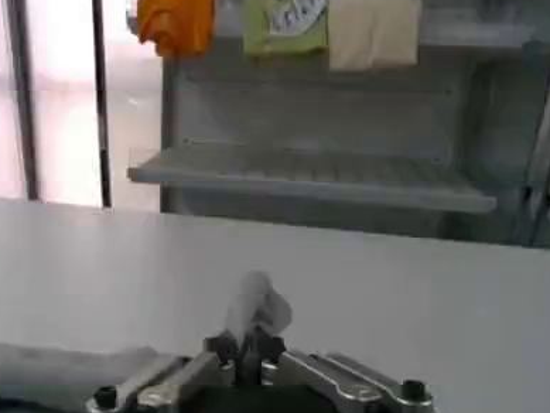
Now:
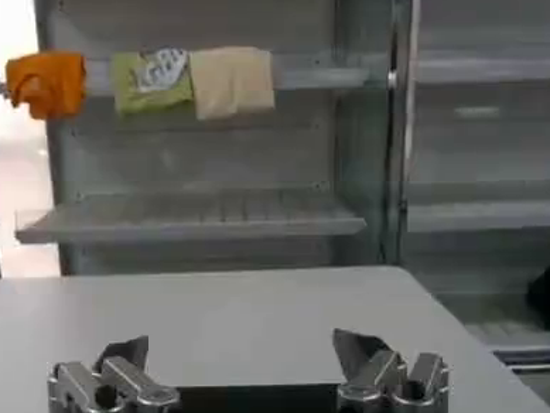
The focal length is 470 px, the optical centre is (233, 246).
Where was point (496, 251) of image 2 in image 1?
out of view
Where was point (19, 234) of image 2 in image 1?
[130, 171]
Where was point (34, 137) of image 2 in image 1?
[149, 80]
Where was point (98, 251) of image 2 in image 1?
[200, 196]
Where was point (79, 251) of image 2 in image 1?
[181, 194]
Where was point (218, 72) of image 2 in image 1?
[358, 20]
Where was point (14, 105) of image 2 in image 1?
[141, 41]
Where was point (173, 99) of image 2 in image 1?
[304, 46]
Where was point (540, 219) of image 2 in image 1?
out of view
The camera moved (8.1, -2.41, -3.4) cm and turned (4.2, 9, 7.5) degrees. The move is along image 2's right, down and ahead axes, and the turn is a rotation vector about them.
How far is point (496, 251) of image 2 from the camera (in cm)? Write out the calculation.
Same point in image 1: out of view, so can't triangulate
Depth by eye ≈ 159.4 cm
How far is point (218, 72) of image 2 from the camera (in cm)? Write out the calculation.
Same point in image 1: (358, 20)
Lens distortion: small
Without the rotation = (358, 20) rotated by (-4.2, -9, -7.5) degrees = (253, 57)
Shift in x = 253 - 218 = 35 px
Pixels from centre = 253 - 233 = 20 px
Depth = (focal length * move right - pixels from centre * move ahead) / shift = (470 * 8.1 - 20 * (-3.4)) / 35 = (3807 - (-68)) / 35 = 3875 / 35 = 110.7 cm
